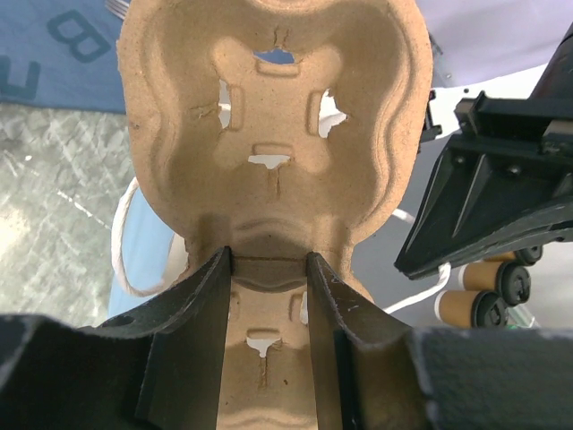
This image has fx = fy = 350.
Quick one: depth of the point at <92, 323>?
(A) 0.725 m (B) 0.400 m
B
So is the point at <154, 415> further from the camera than 0.14 m, would you say?
(A) No (B) Yes
A
Checking: how far is the point at <191, 59> from the point at <19, 117>?
(A) 0.648 m (B) 0.347 m
B
